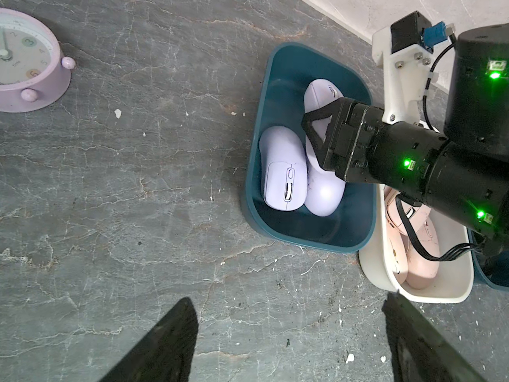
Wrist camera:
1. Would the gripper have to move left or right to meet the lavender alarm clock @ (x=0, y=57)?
Left.
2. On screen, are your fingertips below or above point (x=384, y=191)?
Below.
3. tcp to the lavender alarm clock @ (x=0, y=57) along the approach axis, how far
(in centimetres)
19.8 centimetres.
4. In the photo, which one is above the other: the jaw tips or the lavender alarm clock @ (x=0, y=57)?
The lavender alarm clock @ (x=0, y=57).
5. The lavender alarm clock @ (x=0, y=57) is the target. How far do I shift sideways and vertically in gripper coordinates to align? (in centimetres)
Left: 27.3 centimetres / up: 6.3 centimetres.
